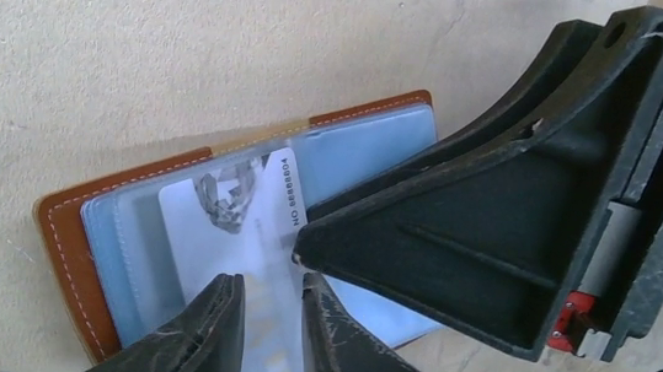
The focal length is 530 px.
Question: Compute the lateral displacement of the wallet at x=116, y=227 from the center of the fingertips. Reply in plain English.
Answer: Probably 4.7 cm left.

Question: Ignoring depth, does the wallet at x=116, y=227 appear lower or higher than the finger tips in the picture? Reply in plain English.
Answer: The wallet at x=116, y=227 is higher in the picture.

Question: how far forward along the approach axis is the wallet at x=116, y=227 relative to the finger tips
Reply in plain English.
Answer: About 1.8 cm along the axis.

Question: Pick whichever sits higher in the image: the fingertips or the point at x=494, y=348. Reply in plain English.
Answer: The fingertips are higher in the image.

